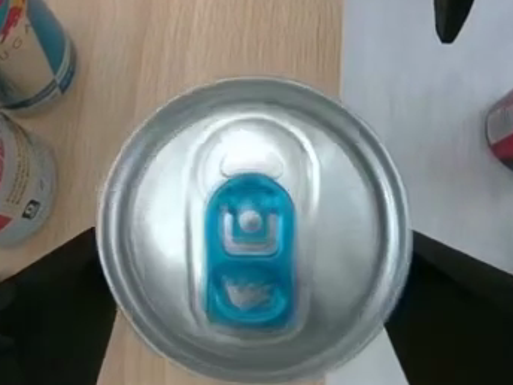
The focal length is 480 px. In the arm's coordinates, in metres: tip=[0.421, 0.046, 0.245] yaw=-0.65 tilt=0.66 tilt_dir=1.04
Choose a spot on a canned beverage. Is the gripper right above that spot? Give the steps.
Canned beverage: at (254, 232)
Going straight down, the gripper lands at: (241, 237)
Gap right in the image ≈ 0.002 m
Gap up in the image ≈ -0.003 m
Image right, in the arm's axes = (cos(yaw), sin(yaw)) = (cos(-0.65), sin(-0.65)) = (0.796, -0.605)
Image up, in the arm's axes = (-sin(yaw), cos(yaw)) = (0.605, 0.796)
Move = gap right * image right + gap up * image up = 0.002 * (0.796, -0.605) + (-0.003) * (0.605, 0.796) = (0.000, -0.004) m
Target = tip + move = (0.421, 0.046) + (0.000, -0.004) = (0.421, 0.042) m
Distance to move = sqrt(0.000^2 + (-0.004)^2) = 0.004 m
Lined up (within 0.02 m)? 0.004 < 0.02, so yes
